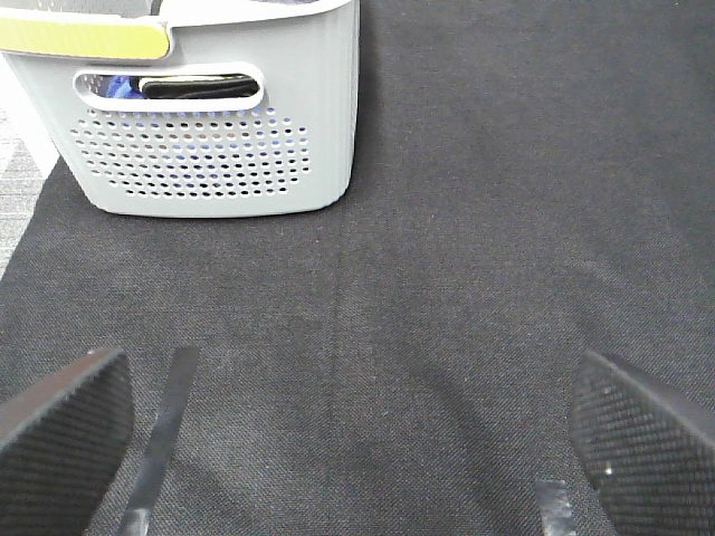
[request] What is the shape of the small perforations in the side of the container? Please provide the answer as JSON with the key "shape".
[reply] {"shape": "round"}
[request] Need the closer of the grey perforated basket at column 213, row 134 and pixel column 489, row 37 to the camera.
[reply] the grey perforated basket at column 213, row 134
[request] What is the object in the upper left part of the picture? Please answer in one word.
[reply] Basket
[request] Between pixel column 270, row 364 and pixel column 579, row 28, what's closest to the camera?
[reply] pixel column 270, row 364
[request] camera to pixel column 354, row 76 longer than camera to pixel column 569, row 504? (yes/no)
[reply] yes
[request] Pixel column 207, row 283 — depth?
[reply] ~17 inches
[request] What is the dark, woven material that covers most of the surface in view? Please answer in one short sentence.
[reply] It is a black fabric cloth.
